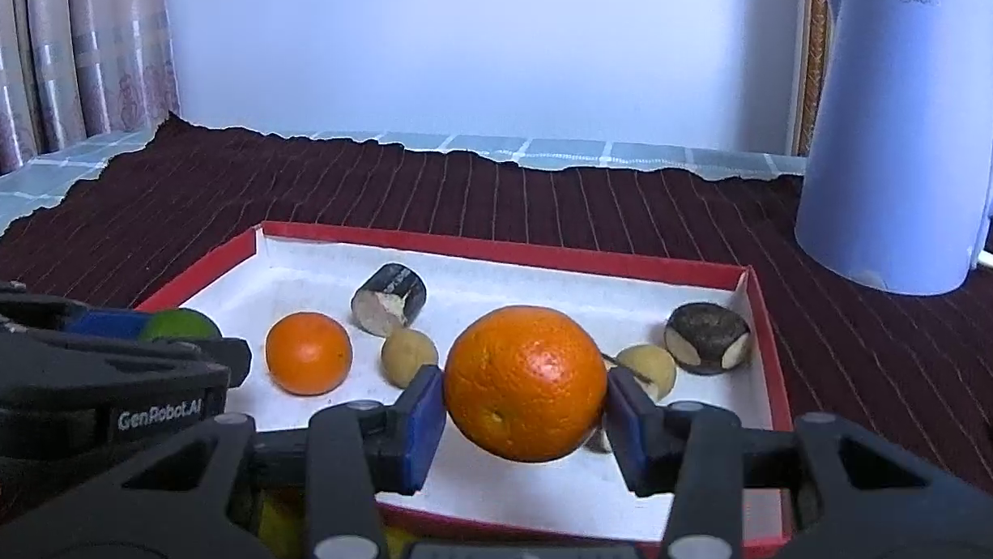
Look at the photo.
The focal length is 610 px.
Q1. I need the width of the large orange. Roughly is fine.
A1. 0.04 metres.

